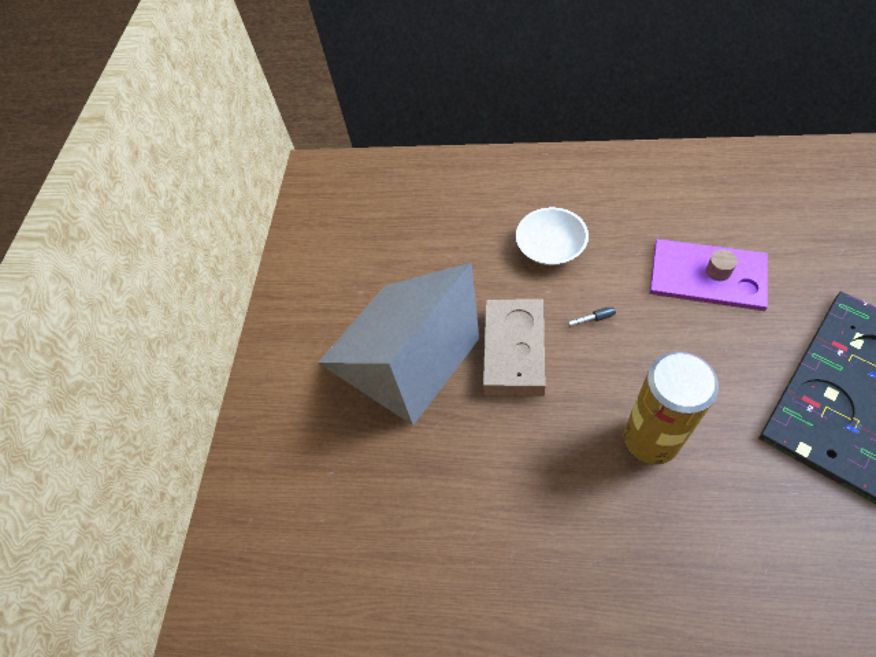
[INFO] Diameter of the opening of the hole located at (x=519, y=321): 0.031 metres
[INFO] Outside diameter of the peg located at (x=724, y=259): 0.027 metres
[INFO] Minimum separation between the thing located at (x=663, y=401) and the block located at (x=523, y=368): 0.083 metres
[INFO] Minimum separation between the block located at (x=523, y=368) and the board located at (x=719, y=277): 0.119 metres
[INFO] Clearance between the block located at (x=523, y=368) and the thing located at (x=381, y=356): 0.007 metres
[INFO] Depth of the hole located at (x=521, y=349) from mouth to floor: 0.003 metres
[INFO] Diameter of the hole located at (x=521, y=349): 0.017 metres
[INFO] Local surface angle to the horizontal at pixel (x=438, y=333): 90°
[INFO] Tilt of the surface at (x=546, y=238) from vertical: 88°
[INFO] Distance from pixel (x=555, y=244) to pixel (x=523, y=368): 0.179 metres
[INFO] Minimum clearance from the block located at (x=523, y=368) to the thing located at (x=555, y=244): 0.048 metres
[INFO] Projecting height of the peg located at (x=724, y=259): 0.021 metres
